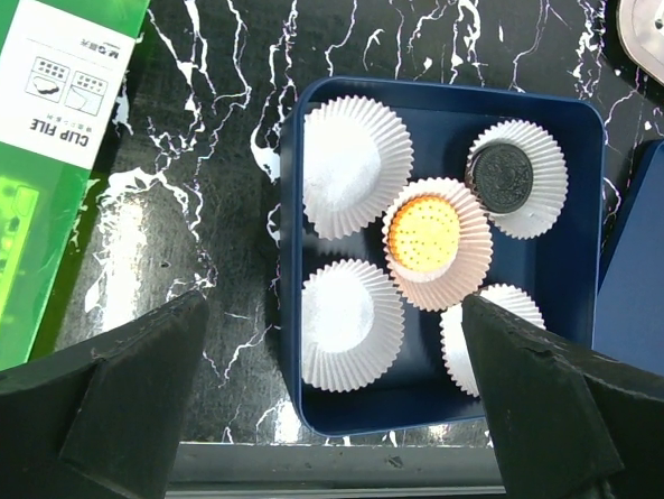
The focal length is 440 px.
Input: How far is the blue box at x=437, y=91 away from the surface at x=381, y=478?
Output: Around 26.7 centimeters
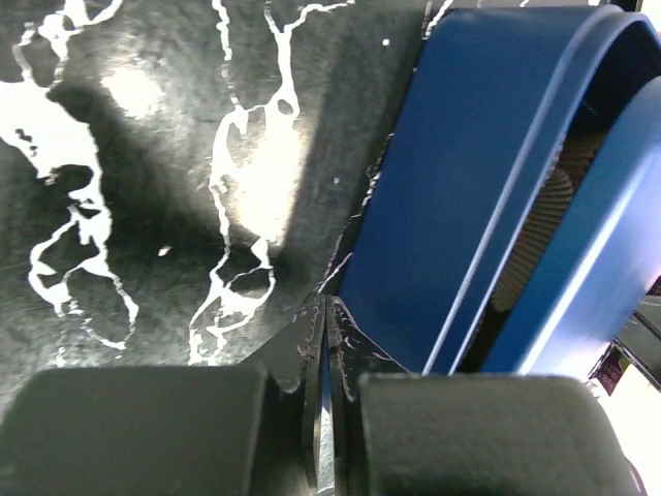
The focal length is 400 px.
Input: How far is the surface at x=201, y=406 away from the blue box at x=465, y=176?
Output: Around 11.7 centimeters
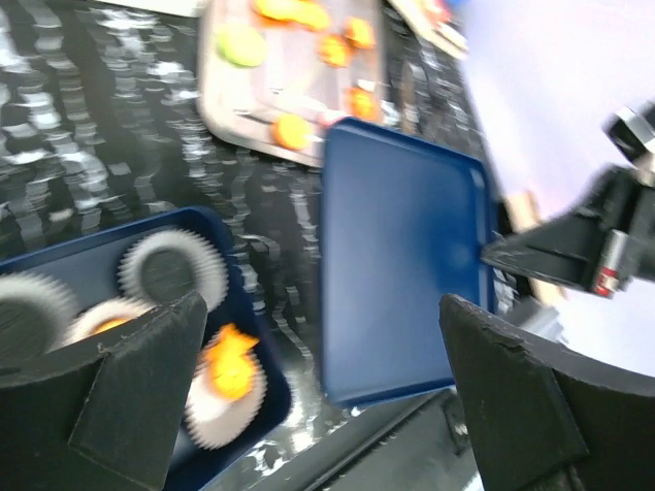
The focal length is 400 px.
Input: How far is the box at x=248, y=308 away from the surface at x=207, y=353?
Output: Around 4.7 centimeters
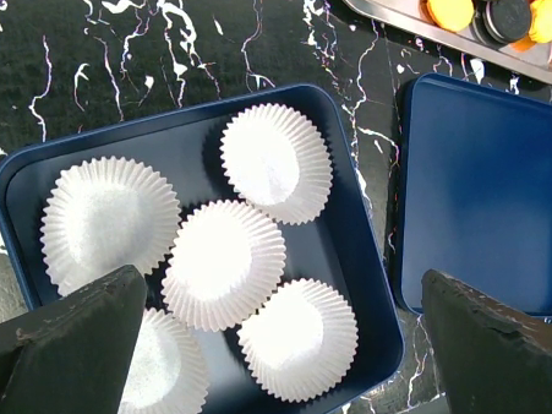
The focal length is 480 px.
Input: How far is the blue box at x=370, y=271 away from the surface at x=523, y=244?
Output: Around 19.0 centimeters
